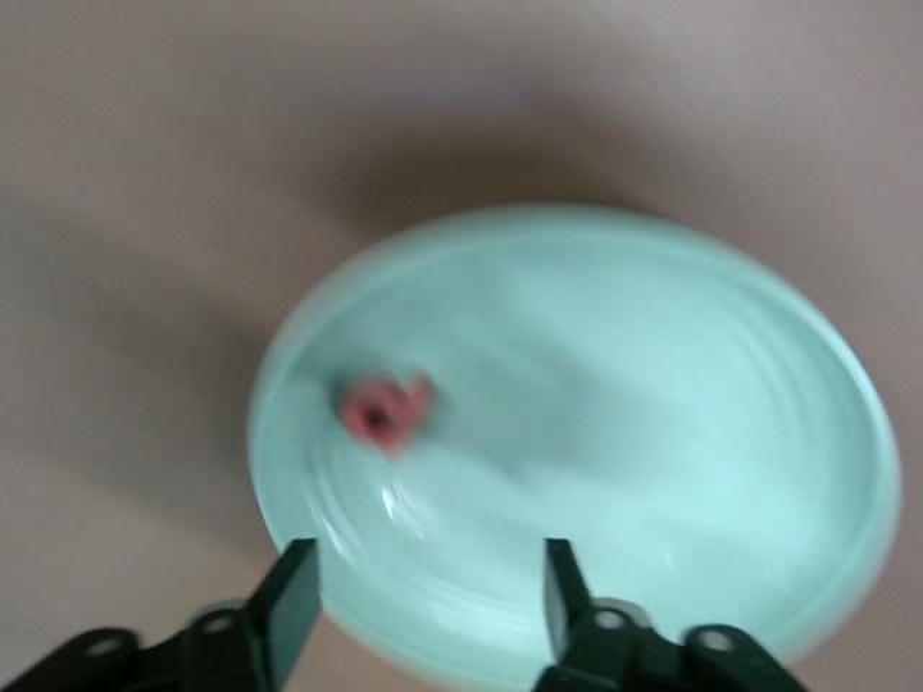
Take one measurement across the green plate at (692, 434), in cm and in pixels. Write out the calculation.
Physical span ~ 20.1 cm
Edges: (252, 476), (884, 412)
Apparent span = sqrt((884 - 252)**2 + (476 - 412)**2) = 635 px
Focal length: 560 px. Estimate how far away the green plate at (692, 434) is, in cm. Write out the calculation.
Depth = focal length * physical span / apparent span = 560 * 20.1 / 635 = 17.7 cm
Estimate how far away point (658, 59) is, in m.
0.14
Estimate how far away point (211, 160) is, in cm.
16.2
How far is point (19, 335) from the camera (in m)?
0.20
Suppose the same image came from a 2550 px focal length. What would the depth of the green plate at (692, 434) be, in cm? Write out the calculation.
Depth = focal length * physical span / apparent span = 2550 * 20.1 / 635 = 80.7 cm
